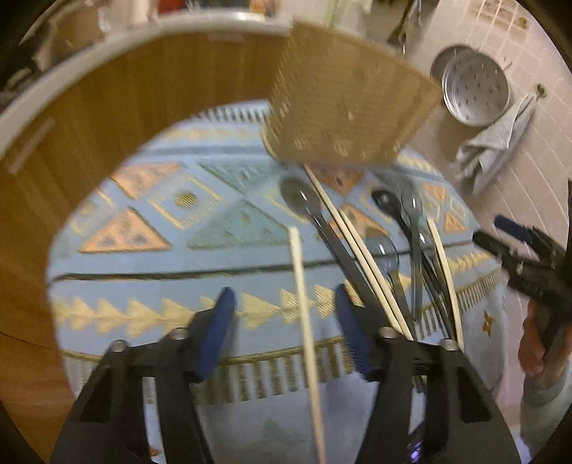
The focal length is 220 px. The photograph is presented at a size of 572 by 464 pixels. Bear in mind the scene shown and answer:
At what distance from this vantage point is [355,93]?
0.159 m

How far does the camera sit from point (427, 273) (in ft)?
0.657

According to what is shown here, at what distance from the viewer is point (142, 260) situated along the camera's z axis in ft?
0.443

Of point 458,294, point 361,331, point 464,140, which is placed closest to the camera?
point 361,331

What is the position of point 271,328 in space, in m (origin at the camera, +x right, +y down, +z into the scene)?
(-0.010, 0.062, 0.139)

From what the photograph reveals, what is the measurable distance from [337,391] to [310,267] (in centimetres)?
9.8

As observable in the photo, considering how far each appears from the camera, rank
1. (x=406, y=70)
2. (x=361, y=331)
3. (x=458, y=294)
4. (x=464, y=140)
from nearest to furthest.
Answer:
(x=361, y=331)
(x=406, y=70)
(x=458, y=294)
(x=464, y=140)

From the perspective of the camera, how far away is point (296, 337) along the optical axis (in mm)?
140

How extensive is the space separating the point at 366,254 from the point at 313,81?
0.511 ft

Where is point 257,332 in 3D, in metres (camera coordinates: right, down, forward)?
(-0.019, 0.063, 0.136)

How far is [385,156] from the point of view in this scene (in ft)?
0.843

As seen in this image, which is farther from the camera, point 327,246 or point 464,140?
point 464,140

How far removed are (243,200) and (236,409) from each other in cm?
16.2

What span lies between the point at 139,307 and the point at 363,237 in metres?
0.196

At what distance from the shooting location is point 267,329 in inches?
5.43

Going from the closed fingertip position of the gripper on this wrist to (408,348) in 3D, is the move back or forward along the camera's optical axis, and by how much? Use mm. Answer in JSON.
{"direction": "back", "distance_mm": 67}

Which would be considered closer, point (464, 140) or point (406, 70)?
point (406, 70)

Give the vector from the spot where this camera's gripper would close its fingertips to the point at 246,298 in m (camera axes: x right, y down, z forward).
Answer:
(-0.027, 0.007, 0.014)

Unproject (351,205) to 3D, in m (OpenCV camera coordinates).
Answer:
(0.067, -0.032, 0.218)

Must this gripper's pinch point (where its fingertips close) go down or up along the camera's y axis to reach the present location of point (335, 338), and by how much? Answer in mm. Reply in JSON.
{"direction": "down", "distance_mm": 40}

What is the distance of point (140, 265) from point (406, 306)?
223 millimetres

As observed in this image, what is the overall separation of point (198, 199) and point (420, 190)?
299 millimetres

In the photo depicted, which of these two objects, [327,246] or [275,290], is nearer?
[275,290]

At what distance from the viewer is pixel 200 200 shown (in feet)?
0.565

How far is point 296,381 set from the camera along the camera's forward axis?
0.407 feet

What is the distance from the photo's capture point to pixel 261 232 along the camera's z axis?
173mm

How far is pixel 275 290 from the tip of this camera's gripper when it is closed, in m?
0.024
